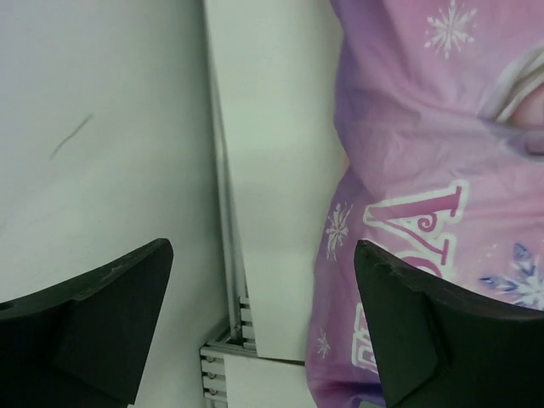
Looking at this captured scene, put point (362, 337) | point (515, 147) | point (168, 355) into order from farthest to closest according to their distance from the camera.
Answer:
point (168, 355), point (362, 337), point (515, 147)

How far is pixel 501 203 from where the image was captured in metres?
0.216

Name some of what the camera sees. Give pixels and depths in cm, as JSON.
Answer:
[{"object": "pillowcase", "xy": [425, 195], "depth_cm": 24.0}]

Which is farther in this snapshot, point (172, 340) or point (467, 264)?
point (172, 340)

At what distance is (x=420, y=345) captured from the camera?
0.084m

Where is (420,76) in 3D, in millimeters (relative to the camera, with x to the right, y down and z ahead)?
(102, -92, 229)

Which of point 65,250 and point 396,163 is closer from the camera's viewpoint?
point 396,163

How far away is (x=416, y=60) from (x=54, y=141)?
33.9 cm

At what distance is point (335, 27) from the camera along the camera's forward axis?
392 millimetres

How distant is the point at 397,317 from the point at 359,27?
0.786 ft

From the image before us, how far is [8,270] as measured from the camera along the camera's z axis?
0.971ft

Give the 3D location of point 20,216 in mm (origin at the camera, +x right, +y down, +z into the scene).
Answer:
(-236, 7, 305)

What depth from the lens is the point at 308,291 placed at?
46.1 centimetres

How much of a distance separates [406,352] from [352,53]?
0.816 ft

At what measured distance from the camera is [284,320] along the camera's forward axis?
482 millimetres

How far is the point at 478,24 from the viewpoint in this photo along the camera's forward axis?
0.207 metres

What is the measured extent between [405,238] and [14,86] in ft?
1.201

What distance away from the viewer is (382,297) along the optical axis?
0.367ft
